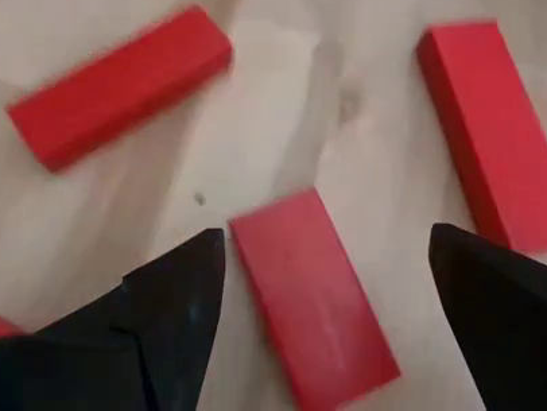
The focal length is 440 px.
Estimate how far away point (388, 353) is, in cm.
12.1
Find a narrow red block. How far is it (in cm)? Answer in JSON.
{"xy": [526, 214], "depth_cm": 13.3}
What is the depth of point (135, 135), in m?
0.15
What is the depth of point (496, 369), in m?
0.07
